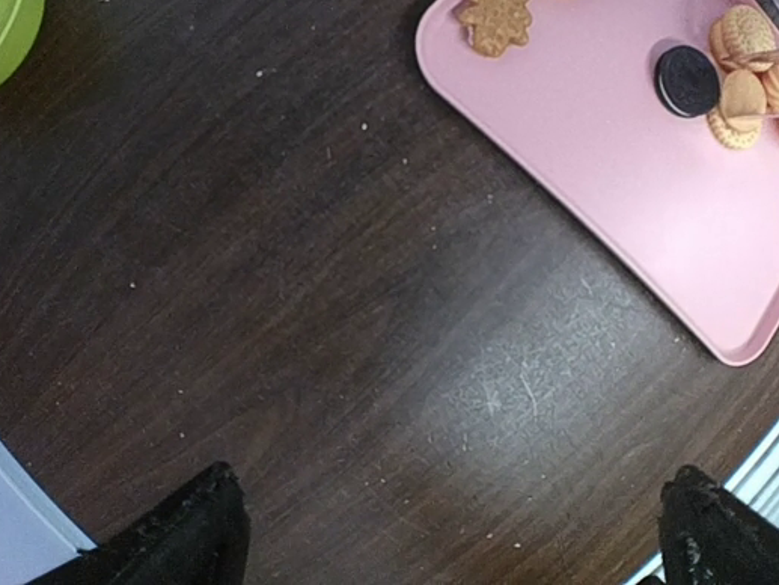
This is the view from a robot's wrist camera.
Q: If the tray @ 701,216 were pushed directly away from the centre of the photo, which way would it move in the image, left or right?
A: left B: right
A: B: right
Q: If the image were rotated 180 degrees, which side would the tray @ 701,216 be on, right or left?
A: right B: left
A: B: left
